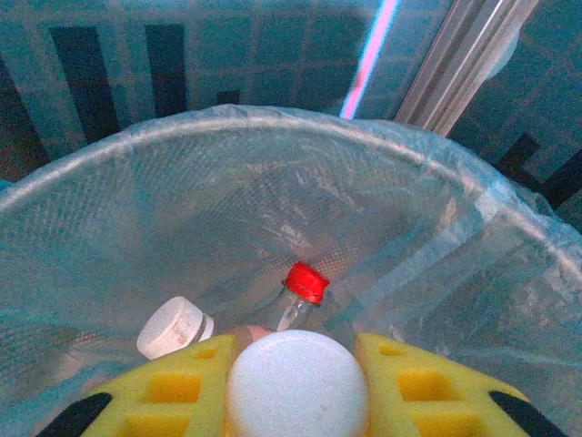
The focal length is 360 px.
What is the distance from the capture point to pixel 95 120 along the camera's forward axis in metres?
0.21

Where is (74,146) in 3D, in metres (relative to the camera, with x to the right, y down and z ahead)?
(-0.134, -0.047, 0.217)

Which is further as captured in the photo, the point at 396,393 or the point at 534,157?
the point at 534,157

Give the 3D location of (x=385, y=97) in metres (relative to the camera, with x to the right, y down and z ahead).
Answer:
(0.082, -0.110, 0.313)

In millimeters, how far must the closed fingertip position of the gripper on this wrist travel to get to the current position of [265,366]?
15

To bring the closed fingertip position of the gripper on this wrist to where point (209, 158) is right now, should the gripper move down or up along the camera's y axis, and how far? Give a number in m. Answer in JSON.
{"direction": "up", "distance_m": 0.064}

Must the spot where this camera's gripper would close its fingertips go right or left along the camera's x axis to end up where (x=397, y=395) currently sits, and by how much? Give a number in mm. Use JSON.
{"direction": "right", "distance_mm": 17}

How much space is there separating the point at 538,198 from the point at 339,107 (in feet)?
0.57

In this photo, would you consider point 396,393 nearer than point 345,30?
Yes

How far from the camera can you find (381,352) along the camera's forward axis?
80 millimetres

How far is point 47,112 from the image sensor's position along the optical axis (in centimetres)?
19.4

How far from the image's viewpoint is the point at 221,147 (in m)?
0.16

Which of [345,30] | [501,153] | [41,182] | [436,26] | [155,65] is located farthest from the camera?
[501,153]

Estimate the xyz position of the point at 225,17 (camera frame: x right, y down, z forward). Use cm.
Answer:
(-3.8, -11.4, 19.8)

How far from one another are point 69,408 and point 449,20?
12.45 inches

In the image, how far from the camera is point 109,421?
2.28 inches

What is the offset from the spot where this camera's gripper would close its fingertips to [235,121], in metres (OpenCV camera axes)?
(-0.028, -0.081, 0.072)

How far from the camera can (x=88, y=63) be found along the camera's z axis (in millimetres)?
184

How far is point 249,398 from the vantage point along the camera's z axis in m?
0.07

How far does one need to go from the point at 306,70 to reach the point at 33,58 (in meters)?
0.16

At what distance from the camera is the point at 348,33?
242 millimetres

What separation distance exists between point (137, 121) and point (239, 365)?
192 millimetres

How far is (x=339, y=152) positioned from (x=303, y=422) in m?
0.14

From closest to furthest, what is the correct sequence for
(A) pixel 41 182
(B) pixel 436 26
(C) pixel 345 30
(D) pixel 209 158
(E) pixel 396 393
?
(E) pixel 396 393 < (A) pixel 41 182 < (D) pixel 209 158 < (C) pixel 345 30 < (B) pixel 436 26

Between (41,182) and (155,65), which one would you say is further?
(155,65)

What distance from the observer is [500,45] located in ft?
0.86
